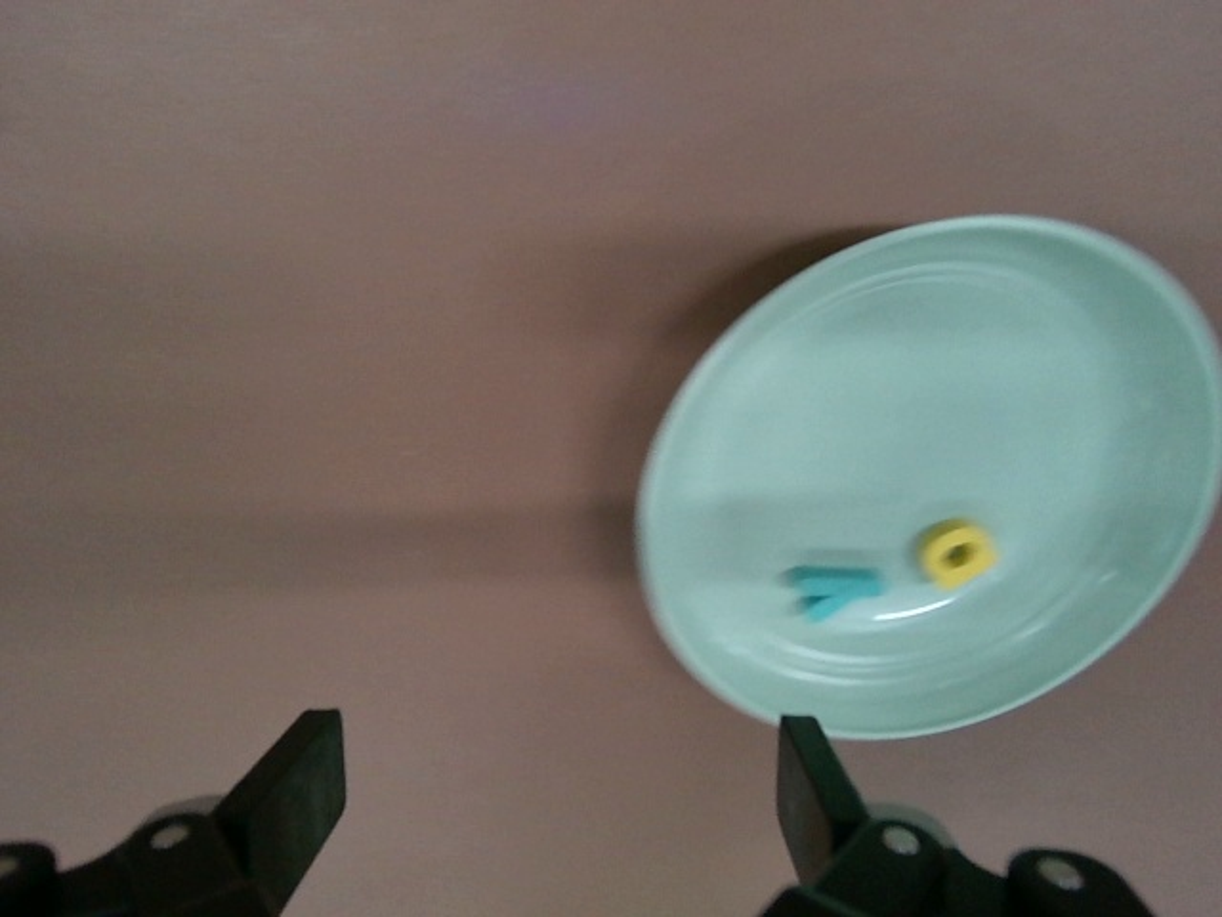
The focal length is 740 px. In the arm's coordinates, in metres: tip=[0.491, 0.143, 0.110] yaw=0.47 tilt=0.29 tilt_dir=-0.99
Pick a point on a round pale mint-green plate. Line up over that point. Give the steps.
Round pale mint-green plate: at (1007, 373)
Spot straight below the gripper: (571, 501)
Gap right in the picture ≈ 0.150 m
Gap up in the picture ≈ 0.047 m
Picture right, in the arm's axes = (cos(yaw), sin(yaw)) = (cos(0.47), sin(0.47)) = (0.892, 0.453)
Picture up, in the arm's axes = (-sin(yaw), cos(yaw)) = (-0.453, 0.892)
Move = gap right * picture right + gap up * picture up = 0.150 * (0.892, 0.453) + 0.047 * (-0.453, 0.892) = (0.113, 0.110) m
Target = tip + move = (0.491, 0.143) + (0.113, 0.110) = (0.604, 0.253) m
Length of the move = sqrt(0.113^2 + 0.110^2) = 0.158 m
Lined up to begin with (within 0.02 m)? 0.158 >= 0.02, so no
